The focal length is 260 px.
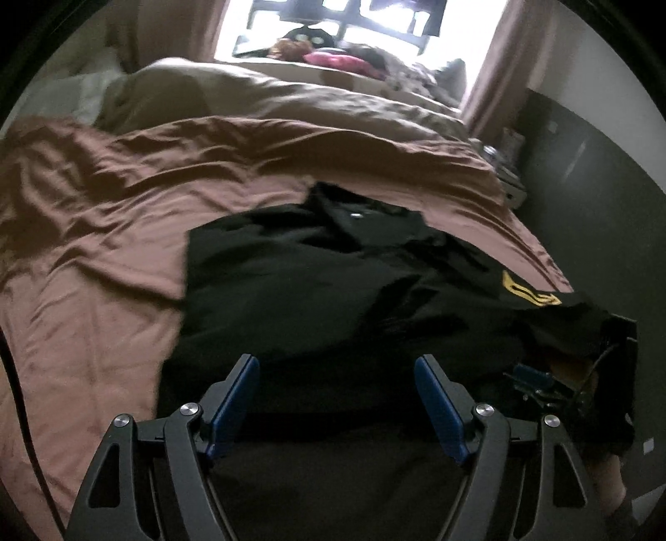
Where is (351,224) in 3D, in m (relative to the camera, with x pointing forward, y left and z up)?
(0.421, -0.029, 0.107)

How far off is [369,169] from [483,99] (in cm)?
125.6

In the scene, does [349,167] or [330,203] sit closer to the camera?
[330,203]

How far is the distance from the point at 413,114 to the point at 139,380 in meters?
1.083

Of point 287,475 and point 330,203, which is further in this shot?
point 330,203

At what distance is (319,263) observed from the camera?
33.6 centimetres

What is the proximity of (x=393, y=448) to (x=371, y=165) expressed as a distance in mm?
588

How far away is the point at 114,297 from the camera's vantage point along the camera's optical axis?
9.73 inches

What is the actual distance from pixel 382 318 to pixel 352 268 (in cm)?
8.3

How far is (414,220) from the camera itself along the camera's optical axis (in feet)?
1.535

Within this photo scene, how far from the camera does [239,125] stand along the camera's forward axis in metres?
0.492

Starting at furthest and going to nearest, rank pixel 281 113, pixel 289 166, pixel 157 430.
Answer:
pixel 281 113
pixel 289 166
pixel 157 430

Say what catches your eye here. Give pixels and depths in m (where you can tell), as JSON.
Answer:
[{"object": "large black shirt", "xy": [333, 283], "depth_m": 0.325}, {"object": "bright window", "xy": [354, 25]}, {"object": "dark wall panel", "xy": [595, 199]}, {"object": "brown bed sheet", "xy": [96, 258]}, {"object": "yellow logo", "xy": [528, 294], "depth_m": 0.438}, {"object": "beige duvet", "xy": [291, 99], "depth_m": 0.651}]

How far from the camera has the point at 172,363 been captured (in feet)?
0.668

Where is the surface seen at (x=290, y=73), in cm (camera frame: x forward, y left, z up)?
(92.3, 21.8, 106.6)

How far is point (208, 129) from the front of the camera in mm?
478

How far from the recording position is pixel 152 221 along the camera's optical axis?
0.346 meters

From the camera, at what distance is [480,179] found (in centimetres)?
64.8
